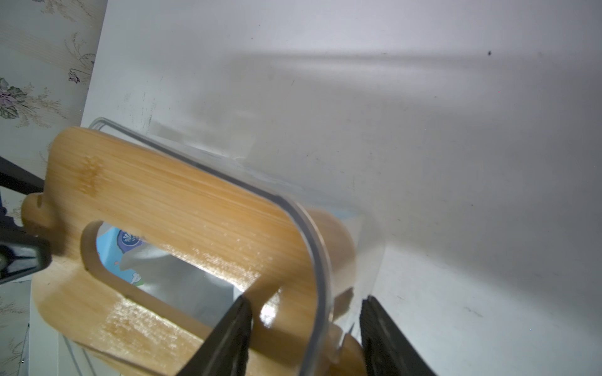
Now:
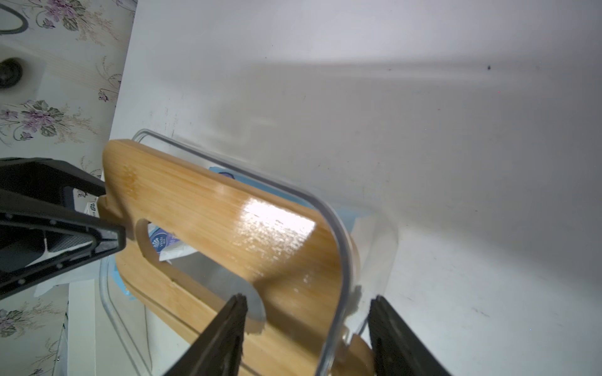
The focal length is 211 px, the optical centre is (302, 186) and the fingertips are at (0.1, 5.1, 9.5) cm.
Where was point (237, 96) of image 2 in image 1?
[219, 83]
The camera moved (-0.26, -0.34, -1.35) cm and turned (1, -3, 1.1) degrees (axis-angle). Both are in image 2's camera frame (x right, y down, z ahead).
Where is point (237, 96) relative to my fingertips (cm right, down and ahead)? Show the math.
Same point in image 1: (219, 83)
Lens distortion: small
Corrected for the turn = (219, 83) rotated by (-1, 3, -1.1) degrees = (230, 91)
Disparity in x = 230 - 237 = -7 px, too small to triangulate
Depth ≈ 26.5 cm
Right of the camera ≈ -8.1 cm
Down from the camera ≈ -10.5 cm
From the fingertips = (right, down, depth) - fingertips = (-8.1, -10.5, 26.5) - (0.1, 5.1, 9.5) = (-8.2, -15.6, 17.0) cm
If I closed now, would that point be between the fingertips? no
